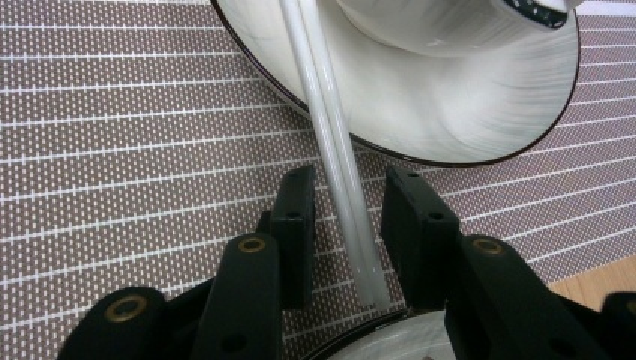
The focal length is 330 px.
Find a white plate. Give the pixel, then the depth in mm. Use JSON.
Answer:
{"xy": [450, 113], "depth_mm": 151}

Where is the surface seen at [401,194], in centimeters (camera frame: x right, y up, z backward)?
(2.2, -0.4, -8.6)

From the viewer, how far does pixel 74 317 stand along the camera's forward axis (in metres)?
0.100

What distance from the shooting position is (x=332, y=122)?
8.6 cm

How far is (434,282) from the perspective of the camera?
0.075 meters

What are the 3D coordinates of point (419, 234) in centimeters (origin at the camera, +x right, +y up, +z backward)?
(2.3, -1.2, -7.3)

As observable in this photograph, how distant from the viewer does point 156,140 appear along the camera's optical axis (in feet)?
0.394

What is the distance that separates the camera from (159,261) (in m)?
0.110

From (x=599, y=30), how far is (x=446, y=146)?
0.187m

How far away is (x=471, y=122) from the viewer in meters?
0.150

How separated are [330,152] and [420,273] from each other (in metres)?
0.037

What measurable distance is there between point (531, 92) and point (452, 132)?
0.153 ft

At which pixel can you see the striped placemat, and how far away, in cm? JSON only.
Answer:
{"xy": [113, 150], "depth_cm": 11.5}

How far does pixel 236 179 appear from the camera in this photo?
0.125m

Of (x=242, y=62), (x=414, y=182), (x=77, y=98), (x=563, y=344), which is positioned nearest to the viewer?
(x=563, y=344)

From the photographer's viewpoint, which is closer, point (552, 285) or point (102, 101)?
point (102, 101)

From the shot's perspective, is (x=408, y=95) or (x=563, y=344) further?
(x=408, y=95)

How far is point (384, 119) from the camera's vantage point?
0.460ft

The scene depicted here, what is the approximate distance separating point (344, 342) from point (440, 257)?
0.103 feet
